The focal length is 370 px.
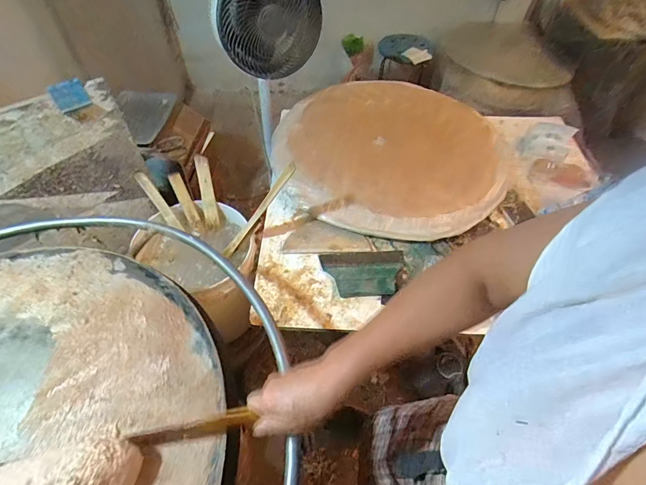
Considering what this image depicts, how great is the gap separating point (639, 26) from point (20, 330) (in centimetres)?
241.8

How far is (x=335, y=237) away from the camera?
2.950 feet

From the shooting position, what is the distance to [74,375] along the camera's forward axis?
50.5cm

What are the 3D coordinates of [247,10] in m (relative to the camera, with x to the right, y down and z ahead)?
(-0.197, -0.606, 0.958)

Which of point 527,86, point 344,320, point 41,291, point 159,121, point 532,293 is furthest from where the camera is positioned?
point 527,86

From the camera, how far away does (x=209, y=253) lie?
65.3cm

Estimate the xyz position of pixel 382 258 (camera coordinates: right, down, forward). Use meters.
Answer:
(0.141, 0.039, 0.870)

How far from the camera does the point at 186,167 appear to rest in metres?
1.28

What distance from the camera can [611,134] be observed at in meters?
1.90

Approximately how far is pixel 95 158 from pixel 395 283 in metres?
0.79

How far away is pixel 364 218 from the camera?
2.990 feet

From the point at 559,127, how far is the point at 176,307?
1160 mm

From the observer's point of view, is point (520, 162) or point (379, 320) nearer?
point (379, 320)

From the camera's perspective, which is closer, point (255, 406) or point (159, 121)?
point (255, 406)

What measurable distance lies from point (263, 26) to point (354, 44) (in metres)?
1.28

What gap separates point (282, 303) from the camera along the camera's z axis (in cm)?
79.8

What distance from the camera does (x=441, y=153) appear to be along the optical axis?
1.05m

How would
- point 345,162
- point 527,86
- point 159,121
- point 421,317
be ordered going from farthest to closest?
point 527,86
point 159,121
point 345,162
point 421,317

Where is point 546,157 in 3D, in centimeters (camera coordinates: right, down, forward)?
(66.6, -25.3, 109.3)

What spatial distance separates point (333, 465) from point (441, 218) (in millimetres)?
865

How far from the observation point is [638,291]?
0.22 meters

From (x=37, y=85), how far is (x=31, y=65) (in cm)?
5.8

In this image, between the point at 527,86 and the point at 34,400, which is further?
the point at 527,86
